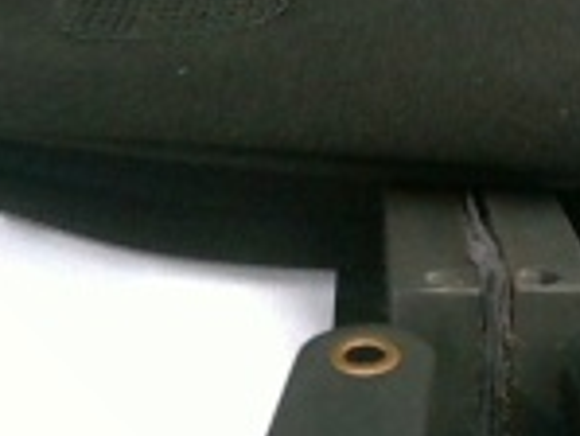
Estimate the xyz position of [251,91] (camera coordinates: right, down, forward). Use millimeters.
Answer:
(-4, -14, 97)

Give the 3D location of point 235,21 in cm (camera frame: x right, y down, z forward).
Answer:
(-0.6, -2.3, 10.0)

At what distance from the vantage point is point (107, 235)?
0.419 ft

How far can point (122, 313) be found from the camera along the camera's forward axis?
12.3cm

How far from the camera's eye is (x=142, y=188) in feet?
0.400

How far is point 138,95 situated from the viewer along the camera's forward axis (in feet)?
0.325

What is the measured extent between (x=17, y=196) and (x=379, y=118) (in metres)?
0.063

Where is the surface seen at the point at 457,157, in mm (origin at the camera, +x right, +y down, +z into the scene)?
(17, -6, 84)

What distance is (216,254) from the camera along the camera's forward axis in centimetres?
12.0

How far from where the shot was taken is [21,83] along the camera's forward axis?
0.102 meters

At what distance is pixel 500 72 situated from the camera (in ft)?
0.282

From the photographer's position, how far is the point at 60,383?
11.9cm

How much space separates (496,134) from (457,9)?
0.022 metres

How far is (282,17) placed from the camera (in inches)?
3.91

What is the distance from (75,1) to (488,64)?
5.2cm
